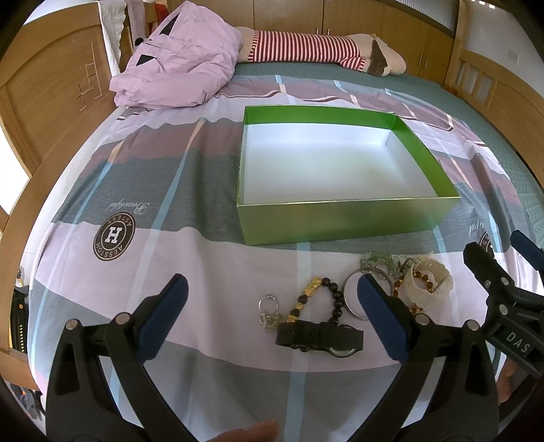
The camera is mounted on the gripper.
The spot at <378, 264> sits 21.7 cm from the camera.
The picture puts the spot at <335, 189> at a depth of 28.4 cm.
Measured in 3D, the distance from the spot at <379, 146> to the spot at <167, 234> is 39.5 cm.
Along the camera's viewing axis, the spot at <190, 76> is 43.1 cm out.
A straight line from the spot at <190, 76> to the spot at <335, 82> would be 45.7 cm long.
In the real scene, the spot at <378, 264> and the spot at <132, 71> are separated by 70.7 cm, point to point.
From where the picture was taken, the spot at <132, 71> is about 37.8 cm away.
